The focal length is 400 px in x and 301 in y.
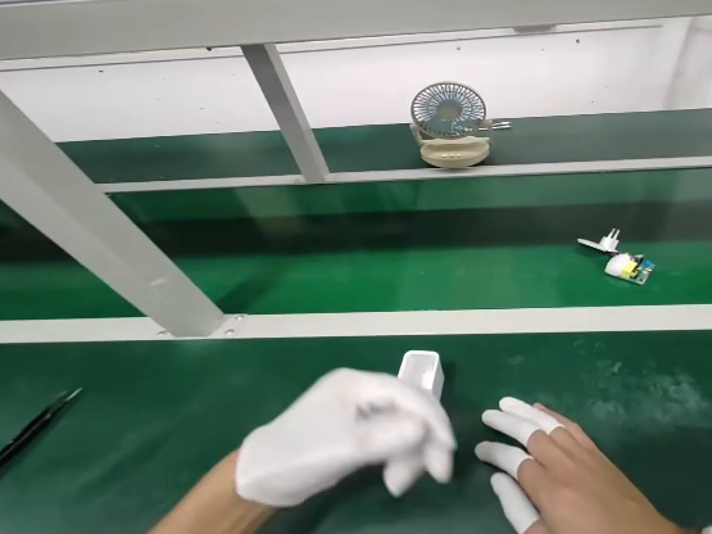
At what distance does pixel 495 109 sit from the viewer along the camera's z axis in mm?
2345

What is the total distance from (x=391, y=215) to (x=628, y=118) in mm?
796

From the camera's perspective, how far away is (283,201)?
2.689ft

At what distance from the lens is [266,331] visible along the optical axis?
0.557 meters

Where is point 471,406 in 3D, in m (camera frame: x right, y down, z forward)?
(0.110, 0.168, 0.406)

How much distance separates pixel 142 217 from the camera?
72.0cm

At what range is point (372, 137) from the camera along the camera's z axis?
2.903 feet

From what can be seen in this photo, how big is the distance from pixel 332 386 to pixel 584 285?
0.357 m

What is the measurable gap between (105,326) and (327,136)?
0.623 meters

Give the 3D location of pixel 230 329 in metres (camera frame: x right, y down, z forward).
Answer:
(-0.143, 0.093, 0.587)

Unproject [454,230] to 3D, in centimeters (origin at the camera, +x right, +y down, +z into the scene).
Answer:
(15.7, -7.6, 64.1)

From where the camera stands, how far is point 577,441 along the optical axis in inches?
13.07

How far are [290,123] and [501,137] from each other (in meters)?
0.542

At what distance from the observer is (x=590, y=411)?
0.373 m

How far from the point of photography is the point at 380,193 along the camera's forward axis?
794mm

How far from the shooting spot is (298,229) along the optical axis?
72.3 centimetres
